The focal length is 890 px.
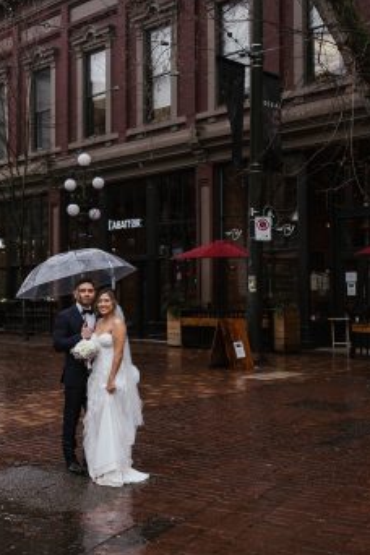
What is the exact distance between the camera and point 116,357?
7.07 metres

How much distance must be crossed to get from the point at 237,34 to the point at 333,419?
1467 centimetres

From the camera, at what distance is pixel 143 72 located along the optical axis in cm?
2519

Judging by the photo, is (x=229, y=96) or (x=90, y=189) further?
(x=90, y=189)

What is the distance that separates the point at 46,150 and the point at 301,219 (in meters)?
11.2

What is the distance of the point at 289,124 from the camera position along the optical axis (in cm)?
2064

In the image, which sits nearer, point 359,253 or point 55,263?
point 55,263

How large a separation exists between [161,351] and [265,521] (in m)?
14.6

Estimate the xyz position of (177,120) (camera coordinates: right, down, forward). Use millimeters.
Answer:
(-196, -4235, 23971)

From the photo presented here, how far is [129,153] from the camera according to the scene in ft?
83.3

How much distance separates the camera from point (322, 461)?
8.14m

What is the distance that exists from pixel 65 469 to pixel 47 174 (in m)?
21.5

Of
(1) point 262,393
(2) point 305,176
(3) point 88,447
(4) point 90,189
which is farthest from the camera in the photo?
(4) point 90,189

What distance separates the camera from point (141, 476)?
289 inches

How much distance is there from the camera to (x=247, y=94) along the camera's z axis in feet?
71.3

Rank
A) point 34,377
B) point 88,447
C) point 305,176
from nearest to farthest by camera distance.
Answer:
point 88,447, point 34,377, point 305,176

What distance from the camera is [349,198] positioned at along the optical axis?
20.6 m

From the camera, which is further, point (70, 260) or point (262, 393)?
point (262, 393)

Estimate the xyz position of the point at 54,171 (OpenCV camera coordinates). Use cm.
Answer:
(-417, -339, 2825)

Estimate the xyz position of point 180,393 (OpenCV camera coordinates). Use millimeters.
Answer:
(-61, 1667, 13027)

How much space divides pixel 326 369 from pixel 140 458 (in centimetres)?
849

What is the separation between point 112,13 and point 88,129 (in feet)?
11.8

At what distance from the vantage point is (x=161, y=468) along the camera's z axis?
7.87 meters
